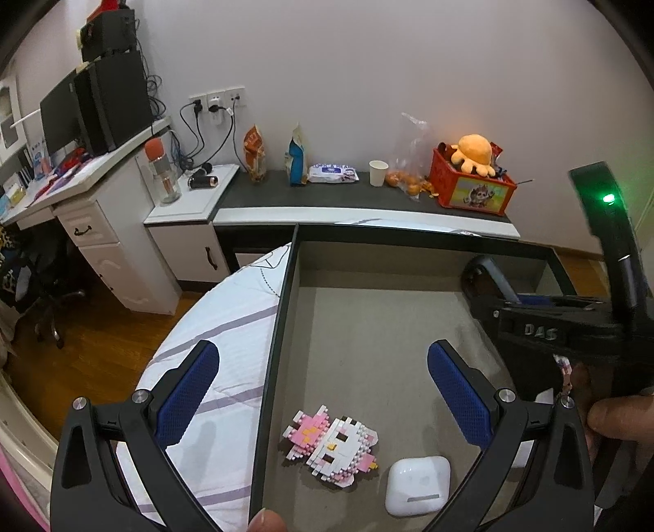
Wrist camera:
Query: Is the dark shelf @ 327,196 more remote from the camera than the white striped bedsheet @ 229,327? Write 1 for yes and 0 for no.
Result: 1
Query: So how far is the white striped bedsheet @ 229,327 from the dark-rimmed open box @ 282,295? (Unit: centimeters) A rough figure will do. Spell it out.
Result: Seven centimetres.
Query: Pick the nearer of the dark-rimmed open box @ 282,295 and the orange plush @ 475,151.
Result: The dark-rimmed open box.
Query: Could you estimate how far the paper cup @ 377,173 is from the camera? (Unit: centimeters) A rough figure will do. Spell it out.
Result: Ninety centimetres.
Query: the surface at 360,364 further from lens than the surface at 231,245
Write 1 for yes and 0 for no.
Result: 0
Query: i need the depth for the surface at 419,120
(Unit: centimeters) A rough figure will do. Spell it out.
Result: Seventy-one centimetres.
